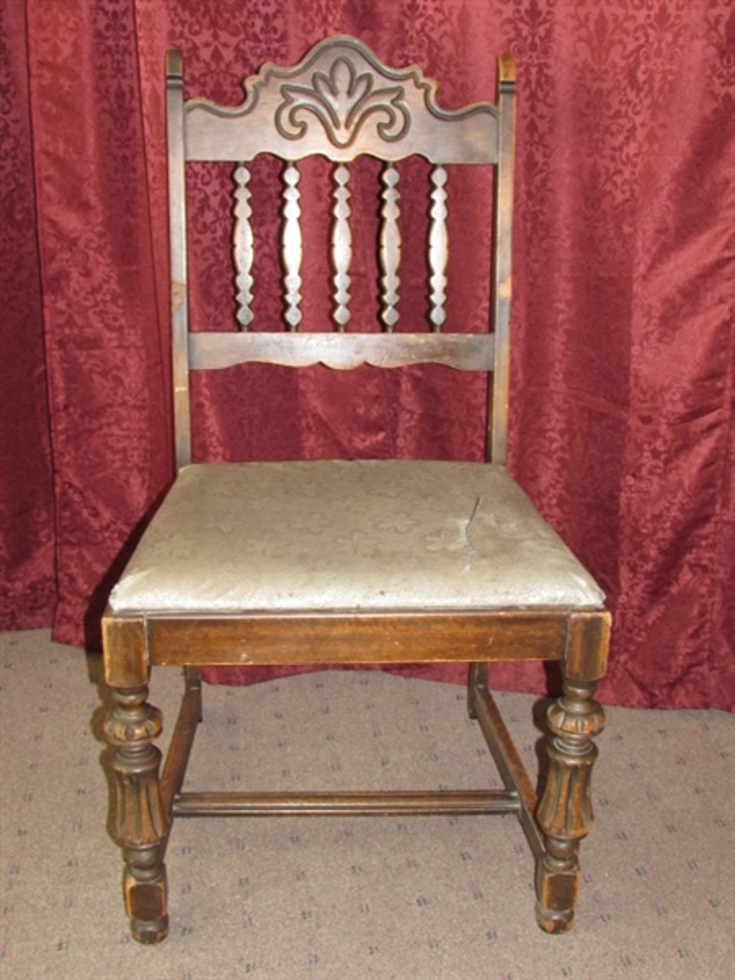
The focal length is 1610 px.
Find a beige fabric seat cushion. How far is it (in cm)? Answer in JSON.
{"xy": [351, 544], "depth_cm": 168.4}
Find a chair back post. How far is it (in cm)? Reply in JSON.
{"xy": [177, 257], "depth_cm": 192.5}
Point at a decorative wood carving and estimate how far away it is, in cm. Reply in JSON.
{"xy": [340, 113], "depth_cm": 191.4}
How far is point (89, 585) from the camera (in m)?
2.344
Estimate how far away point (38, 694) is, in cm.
224.5
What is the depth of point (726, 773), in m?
2.070
